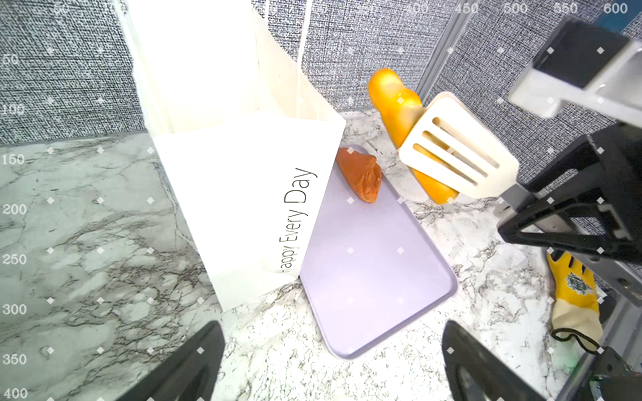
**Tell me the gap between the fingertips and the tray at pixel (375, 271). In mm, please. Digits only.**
310

